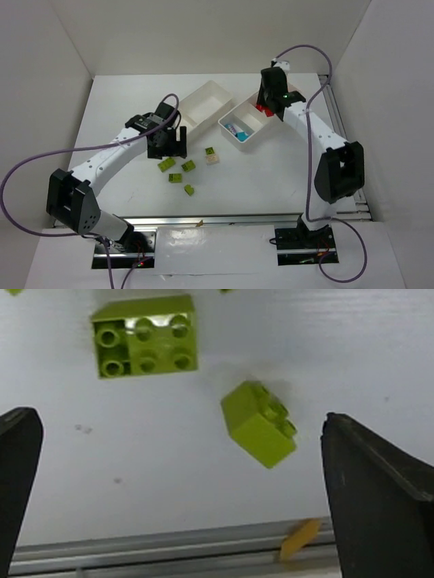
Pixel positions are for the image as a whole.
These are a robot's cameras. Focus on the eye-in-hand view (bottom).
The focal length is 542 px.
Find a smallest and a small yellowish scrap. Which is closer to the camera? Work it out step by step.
Smallest: at (258, 423), depth ≈ 25.9 cm
Small yellowish scrap: at (299, 537), depth ≈ 34.6 cm
Comparison: 25.9 < 34.6
Answer: smallest
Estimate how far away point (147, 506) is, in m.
0.32
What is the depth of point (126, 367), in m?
0.25
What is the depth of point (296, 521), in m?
0.34
